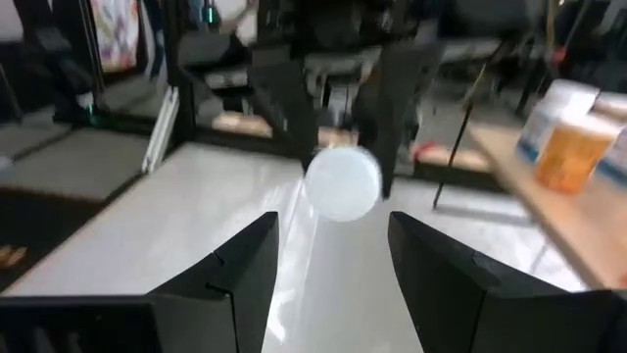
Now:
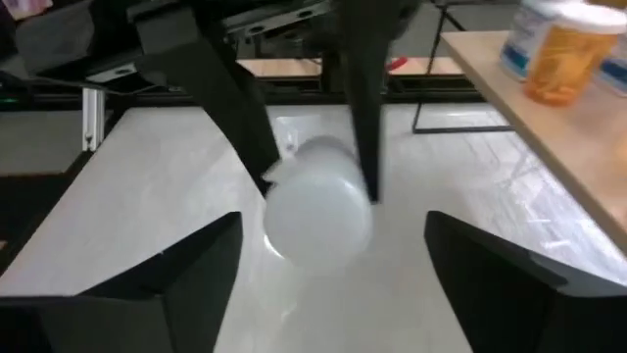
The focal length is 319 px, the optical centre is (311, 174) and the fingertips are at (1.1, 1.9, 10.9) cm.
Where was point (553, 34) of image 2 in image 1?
[556, 135]
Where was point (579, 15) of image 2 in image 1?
[577, 122]
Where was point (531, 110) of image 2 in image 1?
[540, 193]
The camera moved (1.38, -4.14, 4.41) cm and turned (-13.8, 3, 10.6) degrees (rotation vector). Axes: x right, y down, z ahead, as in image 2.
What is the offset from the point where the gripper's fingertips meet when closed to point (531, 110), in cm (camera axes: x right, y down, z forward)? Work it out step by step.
In image 1: (540, 193)
Lens distortion: small
With the camera's turn undone = (540, 193) rotated by (13.8, -3, -10.6) degrees = (515, 75)
Shift in y = 75 − 110 = -35 px
Pixels from centre = 75 − 174 = -99 px
Depth = (focal length × move down − pixels from centre × move ahead) ÷ shift = (319 × (-4.14) − (-99) × 4.41) ÷ (-35) = (-1320.66 − (-436.59)) ÷ (-35) = -884.07 ÷ (-35) = 25.3 cm
Right of the camera ≈ 17.8 cm
Down from the camera ≈ -5.1 cm
From the fingertips = (right, down, depth) − fingertips = (17.8, -5.1, 25.3) − (1.1, 1.9, 10.9) = (16.7, -7.0, 14.4) cm
Between the fingers? no
